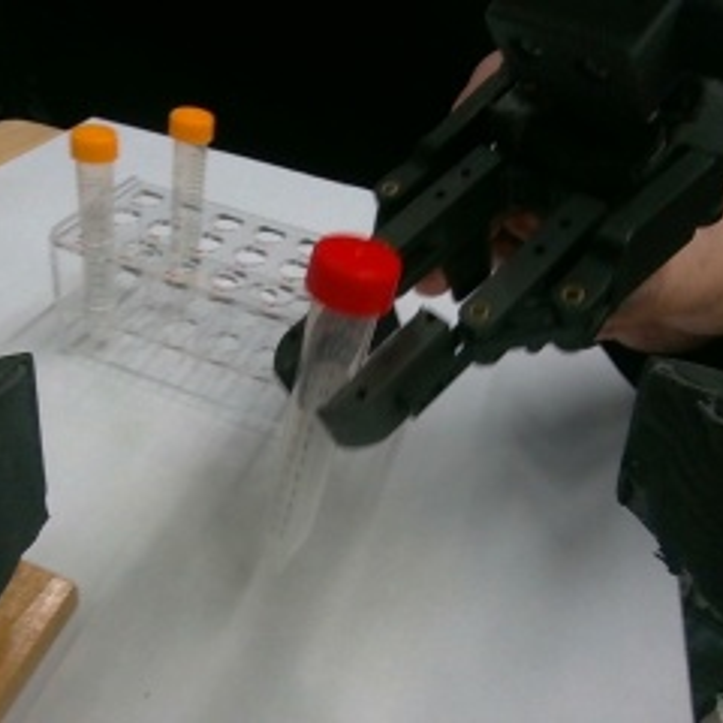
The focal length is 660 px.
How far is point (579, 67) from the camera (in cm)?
16.4
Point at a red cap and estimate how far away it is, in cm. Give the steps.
Position in the image: (353, 272)
Opposite edges: (312, 264), (397, 286)
Apparent size = √((397 - 312)² + (286 - 264)²) = 88 px
Actual size ≈ 2.0 cm
Depth = focal length × actual size / apparent size = 660 × 2.0 / 88 = 15.0 cm
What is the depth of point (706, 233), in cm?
19.4
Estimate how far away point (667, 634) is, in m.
0.265
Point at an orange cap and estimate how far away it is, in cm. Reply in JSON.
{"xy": [188, 118], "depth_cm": 31.9}
